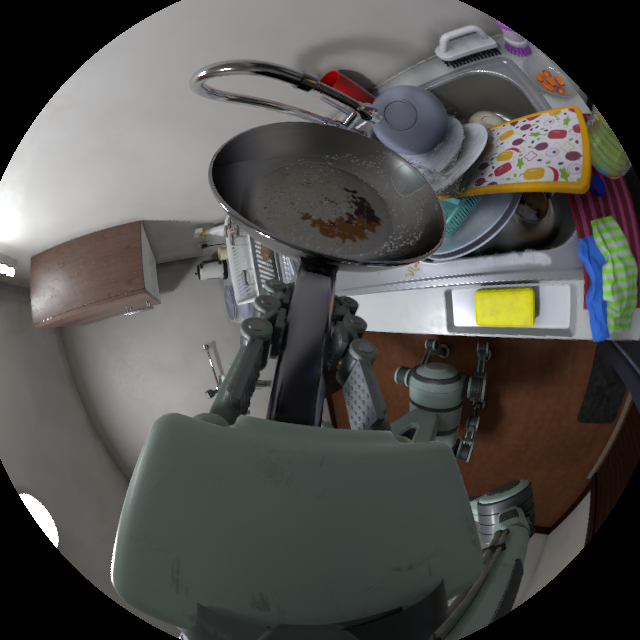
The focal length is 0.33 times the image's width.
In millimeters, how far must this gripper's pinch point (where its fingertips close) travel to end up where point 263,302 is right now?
46

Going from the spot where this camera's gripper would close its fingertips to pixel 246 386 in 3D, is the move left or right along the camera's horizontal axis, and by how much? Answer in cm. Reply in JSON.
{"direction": "left", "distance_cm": 1.7}

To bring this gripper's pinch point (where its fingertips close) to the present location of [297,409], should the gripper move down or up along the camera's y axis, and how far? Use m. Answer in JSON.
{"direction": "down", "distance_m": 0.057}

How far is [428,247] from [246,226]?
170 millimetres

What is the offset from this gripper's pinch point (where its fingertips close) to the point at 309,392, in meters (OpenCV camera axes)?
(0.003, 0.050, -0.046)

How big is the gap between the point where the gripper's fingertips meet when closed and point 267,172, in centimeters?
21.1

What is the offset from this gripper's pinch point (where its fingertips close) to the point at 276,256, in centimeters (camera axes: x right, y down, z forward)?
(-15.8, -23.0, 61.7)

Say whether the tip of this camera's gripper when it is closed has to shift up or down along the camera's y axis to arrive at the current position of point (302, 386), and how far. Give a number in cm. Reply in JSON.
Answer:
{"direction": "down", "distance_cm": 4.7}

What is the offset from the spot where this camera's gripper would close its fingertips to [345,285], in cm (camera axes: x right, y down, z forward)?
(7.4, -7.7, 39.0)

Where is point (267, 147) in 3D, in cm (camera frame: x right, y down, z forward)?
(-7.3, -23.8, 21.5)

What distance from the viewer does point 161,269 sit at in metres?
1.289

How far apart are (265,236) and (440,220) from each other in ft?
0.651

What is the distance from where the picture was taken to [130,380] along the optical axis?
1.118m

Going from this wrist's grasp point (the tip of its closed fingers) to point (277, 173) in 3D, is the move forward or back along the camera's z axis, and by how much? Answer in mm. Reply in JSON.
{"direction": "forward", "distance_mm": 83}

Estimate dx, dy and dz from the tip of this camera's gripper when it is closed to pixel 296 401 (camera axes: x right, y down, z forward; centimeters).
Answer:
(-0.4, 5.4, -5.0)

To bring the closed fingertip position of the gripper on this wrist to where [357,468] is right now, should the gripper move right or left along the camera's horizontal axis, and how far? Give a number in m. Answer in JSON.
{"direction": "right", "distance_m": 0.016}

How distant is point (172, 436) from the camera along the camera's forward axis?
31 millimetres

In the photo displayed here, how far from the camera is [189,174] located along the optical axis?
18.99 inches

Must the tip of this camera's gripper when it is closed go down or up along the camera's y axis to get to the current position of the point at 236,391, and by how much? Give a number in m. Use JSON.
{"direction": "down", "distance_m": 0.036}

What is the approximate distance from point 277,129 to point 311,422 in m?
0.339
